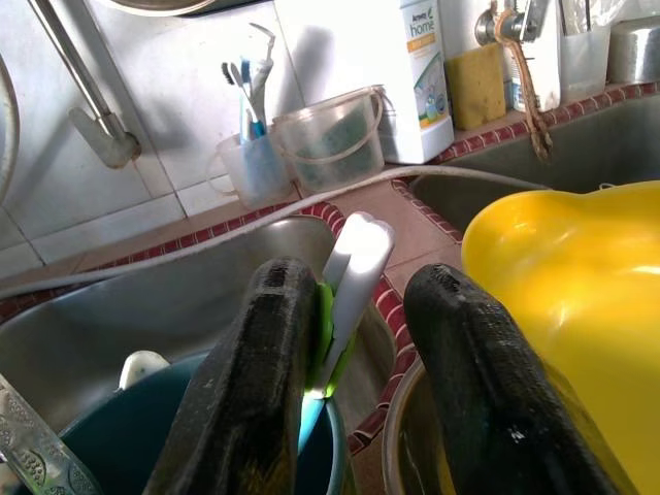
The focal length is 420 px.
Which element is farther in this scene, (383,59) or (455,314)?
(383,59)

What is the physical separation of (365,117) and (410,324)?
14.40 inches

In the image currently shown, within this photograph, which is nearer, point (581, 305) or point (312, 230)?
point (581, 305)

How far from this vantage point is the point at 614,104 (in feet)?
1.686

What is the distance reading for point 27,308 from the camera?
45.2 centimetres

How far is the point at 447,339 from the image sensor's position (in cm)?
7.7

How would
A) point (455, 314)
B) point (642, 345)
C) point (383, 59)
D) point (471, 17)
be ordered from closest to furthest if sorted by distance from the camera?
point (455, 314)
point (642, 345)
point (383, 59)
point (471, 17)

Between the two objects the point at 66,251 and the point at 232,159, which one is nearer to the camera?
the point at 232,159

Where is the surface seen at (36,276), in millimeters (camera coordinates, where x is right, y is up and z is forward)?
(-357, -40, 495)

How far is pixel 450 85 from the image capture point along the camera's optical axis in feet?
1.720

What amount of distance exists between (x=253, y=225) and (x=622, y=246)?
1.190 feet

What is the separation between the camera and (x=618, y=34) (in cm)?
51.7

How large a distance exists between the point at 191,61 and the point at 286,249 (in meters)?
0.238

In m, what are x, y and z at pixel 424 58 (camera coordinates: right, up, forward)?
(0.095, 0.194, 0.433)

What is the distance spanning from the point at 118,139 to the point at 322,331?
441 millimetres

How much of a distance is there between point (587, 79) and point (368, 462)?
1.793ft

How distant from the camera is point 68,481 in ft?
0.470

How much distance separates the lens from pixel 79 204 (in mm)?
504

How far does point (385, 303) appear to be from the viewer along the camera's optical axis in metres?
0.287

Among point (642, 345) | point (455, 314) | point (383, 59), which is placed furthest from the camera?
point (383, 59)

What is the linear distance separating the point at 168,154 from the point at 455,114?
1.200ft

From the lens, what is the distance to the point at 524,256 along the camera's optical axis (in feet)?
0.579

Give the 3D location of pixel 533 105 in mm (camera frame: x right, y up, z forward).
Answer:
(246, 170, 509)
